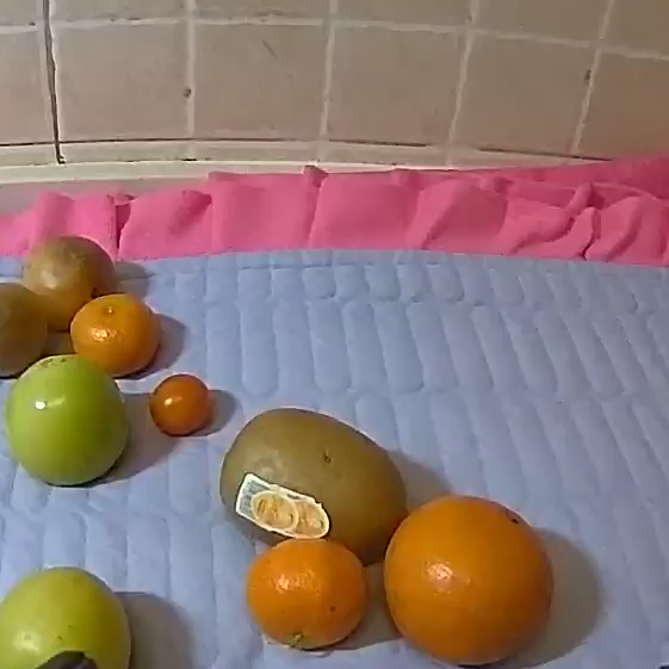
Question: If you scanned the image starting at its right edge, which would you reach last, the green fruit near (63, 416) or the large orange near (468, 573)?
Answer: the green fruit

Question: Which would survive longer if the image were gradually cropped from the left: the green fruit near (63, 416) or the large orange near (468, 573)?
Answer: the large orange

Question: If this photo were flipped upside down, would the large orange near (468, 573) appear below the green fruit near (63, 416)?
Answer: no

